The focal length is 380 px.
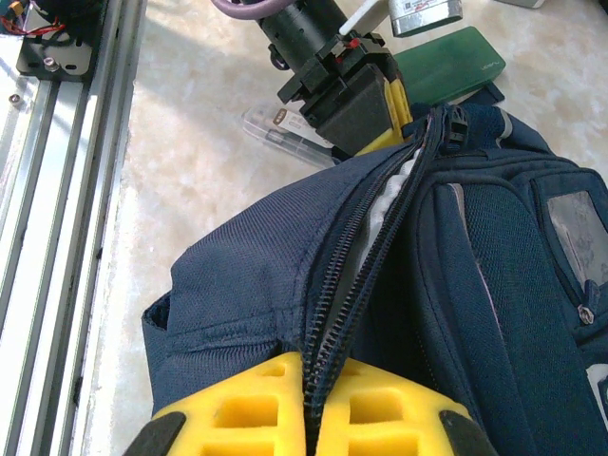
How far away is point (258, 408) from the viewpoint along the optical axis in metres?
0.07

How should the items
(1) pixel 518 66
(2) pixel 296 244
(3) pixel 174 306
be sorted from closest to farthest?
(2) pixel 296 244 → (3) pixel 174 306 → (1) pixel 518 66

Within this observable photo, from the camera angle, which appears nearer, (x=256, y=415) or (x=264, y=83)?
(x=256, y=415)

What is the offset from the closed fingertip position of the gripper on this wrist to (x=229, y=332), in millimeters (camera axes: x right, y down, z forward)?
(-21, -8, 7)

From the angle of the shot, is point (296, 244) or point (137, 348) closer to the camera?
point (296, 244)

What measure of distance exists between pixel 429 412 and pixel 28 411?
33.8 cm

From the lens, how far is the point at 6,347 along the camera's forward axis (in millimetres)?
296

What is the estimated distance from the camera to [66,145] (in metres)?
0.36

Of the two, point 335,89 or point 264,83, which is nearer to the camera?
point 335,89

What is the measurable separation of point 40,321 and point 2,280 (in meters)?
0.05

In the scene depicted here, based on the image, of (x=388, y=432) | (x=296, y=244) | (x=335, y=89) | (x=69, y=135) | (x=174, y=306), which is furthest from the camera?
(x=69, y=135)

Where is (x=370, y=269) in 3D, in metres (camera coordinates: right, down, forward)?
(0.015, 0.009, 0.086)

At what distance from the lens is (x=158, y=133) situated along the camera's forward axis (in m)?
0.37

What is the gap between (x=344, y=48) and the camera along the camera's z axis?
0.25 m

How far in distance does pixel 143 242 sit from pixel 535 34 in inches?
21.39

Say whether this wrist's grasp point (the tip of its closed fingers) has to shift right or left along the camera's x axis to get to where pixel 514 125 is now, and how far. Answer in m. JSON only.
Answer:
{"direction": "right", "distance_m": 0.173}

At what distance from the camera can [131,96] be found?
0.39 metres

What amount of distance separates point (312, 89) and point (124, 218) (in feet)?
0.68

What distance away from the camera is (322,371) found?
7.3 centimetres

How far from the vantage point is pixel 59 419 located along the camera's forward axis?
0.939ft

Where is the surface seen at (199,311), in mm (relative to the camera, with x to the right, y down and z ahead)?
(-31, 23, 109)

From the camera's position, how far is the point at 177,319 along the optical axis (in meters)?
0.12

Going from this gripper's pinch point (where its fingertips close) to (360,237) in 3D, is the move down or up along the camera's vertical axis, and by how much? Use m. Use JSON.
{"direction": "up", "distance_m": 0.034}

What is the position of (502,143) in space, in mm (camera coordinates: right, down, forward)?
(159, -71, 299)

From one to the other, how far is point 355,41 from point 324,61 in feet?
0.09

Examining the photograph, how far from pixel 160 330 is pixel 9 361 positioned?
26.2 centimetres

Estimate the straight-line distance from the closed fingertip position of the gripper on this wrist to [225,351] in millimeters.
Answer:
23
